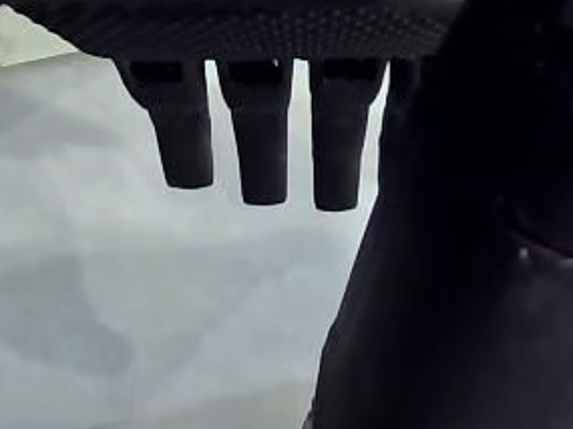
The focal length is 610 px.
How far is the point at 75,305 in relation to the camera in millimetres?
257

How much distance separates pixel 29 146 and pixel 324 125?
176 mm

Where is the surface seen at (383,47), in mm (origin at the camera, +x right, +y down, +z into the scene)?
(11, -19, 72)

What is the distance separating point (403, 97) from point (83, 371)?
19.2 centimetres

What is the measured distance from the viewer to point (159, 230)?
0.835ft

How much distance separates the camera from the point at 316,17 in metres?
0.065

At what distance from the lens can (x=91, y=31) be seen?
78 mm

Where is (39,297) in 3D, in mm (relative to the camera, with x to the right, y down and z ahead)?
(-100, 34, 261)

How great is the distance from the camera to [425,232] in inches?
2.01

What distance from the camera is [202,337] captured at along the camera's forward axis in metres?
0.241

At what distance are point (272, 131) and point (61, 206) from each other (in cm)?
15.1

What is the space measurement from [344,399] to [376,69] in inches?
2.84

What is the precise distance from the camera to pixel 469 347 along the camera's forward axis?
0.048m

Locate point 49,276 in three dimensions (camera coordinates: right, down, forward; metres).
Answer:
(-0.096, 0.026, 0.262)

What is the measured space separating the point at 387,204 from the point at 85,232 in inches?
8.83

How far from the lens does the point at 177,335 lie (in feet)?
0.800

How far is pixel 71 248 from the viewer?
0.262m
